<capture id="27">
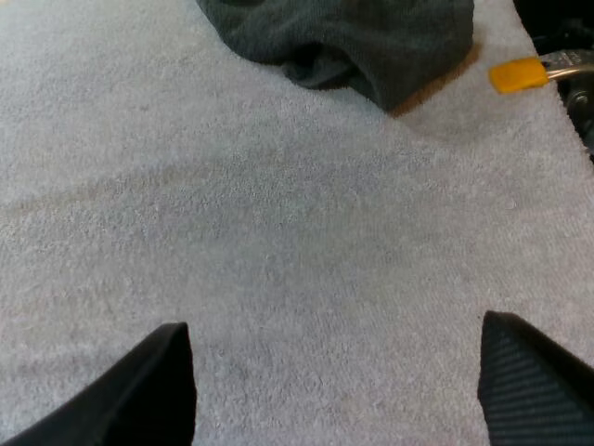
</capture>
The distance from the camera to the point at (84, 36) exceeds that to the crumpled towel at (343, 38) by 157 mm.
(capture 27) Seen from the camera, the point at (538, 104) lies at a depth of 377 mm.
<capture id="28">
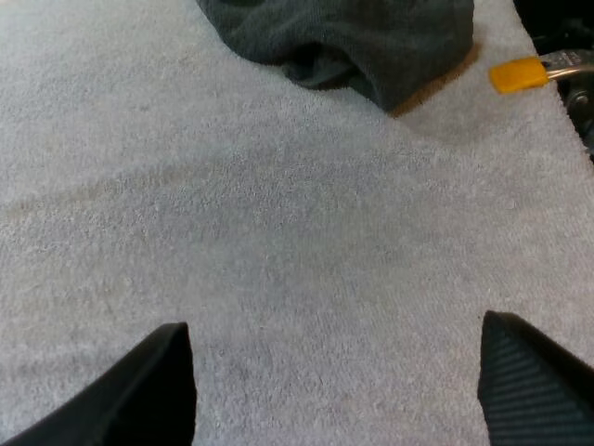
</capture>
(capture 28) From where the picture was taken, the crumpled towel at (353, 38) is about 380 mm away.
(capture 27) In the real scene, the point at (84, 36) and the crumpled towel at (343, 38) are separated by 287 mm, point to point.
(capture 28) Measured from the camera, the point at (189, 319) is 324 mm away.
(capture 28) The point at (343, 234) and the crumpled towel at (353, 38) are 137 mm apart.
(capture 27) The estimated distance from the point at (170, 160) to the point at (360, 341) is 200 mm.
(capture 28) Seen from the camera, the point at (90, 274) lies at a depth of 357 mm.
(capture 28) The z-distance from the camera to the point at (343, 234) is 341 mm.
